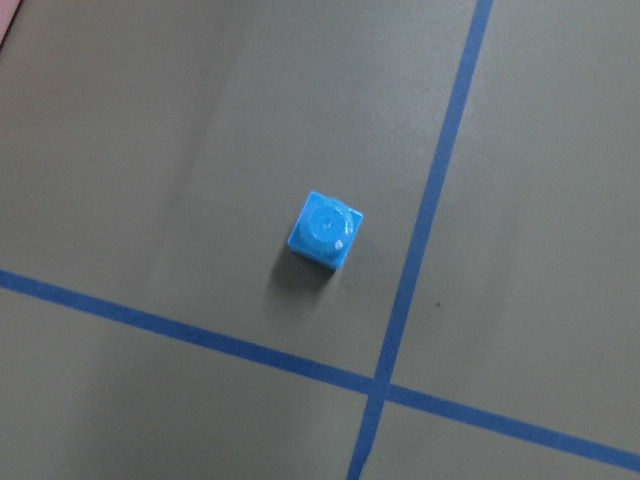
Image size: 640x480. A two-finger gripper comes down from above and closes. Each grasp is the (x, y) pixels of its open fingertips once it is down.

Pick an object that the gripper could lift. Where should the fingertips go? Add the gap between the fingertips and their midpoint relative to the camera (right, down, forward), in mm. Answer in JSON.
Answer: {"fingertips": [[280, 211], [369, 252]], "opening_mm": 53, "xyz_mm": [2, -4, 254]}

